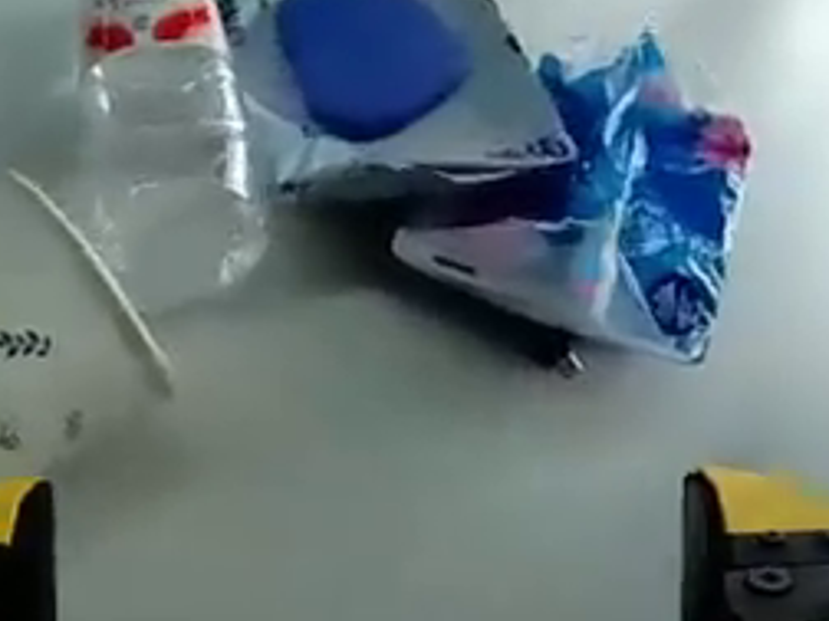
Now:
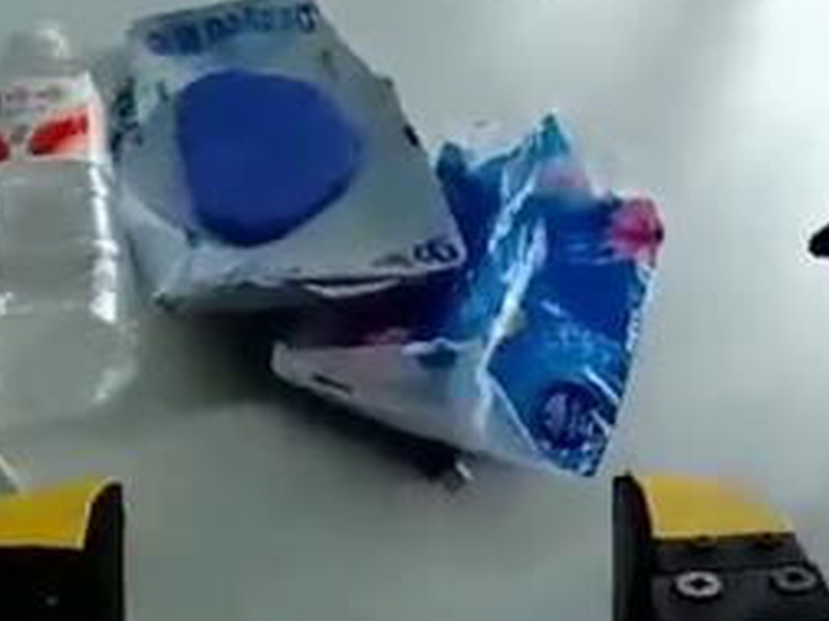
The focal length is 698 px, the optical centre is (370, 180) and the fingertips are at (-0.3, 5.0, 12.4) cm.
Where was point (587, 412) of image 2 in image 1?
[693, 302]
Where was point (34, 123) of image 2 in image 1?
[155, 12]
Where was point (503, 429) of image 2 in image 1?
[624, 308]
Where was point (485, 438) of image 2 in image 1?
[603, 322]
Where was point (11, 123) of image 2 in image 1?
[130, 12]
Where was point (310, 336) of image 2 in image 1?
[432, 221]
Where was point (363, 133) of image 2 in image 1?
[466, 40]
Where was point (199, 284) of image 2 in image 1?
[322, 169]
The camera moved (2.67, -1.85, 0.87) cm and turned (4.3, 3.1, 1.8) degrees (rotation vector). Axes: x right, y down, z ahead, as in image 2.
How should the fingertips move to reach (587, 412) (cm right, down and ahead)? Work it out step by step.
Same point in image 1: (693, 302)
Lens distortion: too large to triangulate
Estimated depth ≈ 19.2 cm
Right of the camera ≈ 6.4 cm
Down from the camera ≈ 6.9 cm
Offset = (right, down, depth) − fingertips = (6.4, 6.9, 19.2) − (-0.3, 5.0, 12.4) = (6.7, 1.9, 6.8) cm
Is that point where the fingertips would close? no
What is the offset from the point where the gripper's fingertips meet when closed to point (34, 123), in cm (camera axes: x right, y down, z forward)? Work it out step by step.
Same point in image 1: (155, 12)
Lens distortion: too large to triangulate
Estimated depth ≈ 21.3 cm
Right of the camera ≈ -11.2 cm
Down from the camera ≈ -1.9 cm
Offset = (right, down, depth) − fingertips = (-11.2, -1.9, 21.3) − (-0.3, 5.0, 12.4) = (-10.9, -6.9, 8.9) cm
Is that point where the fingertips would close? no
